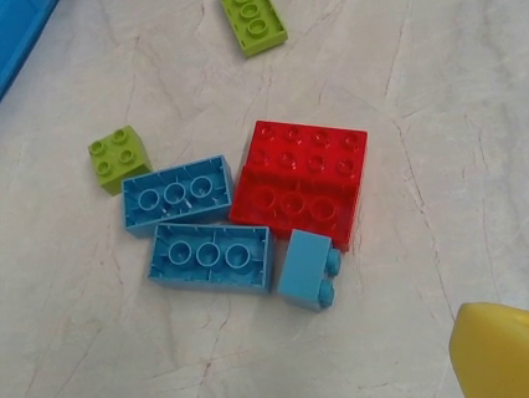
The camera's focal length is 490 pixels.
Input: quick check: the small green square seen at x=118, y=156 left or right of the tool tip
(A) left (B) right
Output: A
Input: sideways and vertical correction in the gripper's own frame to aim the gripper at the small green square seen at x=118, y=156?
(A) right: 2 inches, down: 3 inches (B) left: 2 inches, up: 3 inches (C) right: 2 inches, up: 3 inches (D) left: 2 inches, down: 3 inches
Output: D
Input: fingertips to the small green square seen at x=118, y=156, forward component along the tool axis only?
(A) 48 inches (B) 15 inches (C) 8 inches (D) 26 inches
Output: C
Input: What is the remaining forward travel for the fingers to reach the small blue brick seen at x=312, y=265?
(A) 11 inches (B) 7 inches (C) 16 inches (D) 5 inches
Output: D
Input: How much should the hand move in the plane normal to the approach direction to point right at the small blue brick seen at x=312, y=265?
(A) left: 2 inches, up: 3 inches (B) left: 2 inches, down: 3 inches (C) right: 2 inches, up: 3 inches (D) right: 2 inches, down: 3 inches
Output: D
